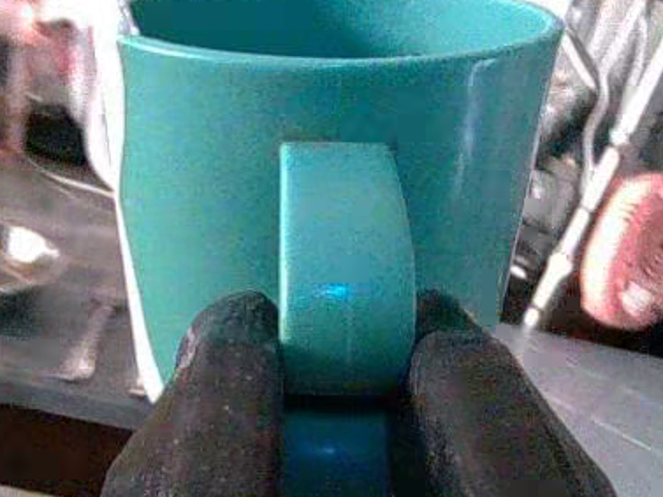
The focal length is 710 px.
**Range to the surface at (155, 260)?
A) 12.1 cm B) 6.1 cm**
A

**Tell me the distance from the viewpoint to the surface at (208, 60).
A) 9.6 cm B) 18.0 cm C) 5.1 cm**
A

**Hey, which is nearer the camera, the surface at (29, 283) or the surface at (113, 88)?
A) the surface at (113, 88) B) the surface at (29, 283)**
A

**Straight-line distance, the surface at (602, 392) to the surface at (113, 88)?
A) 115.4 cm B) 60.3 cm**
B

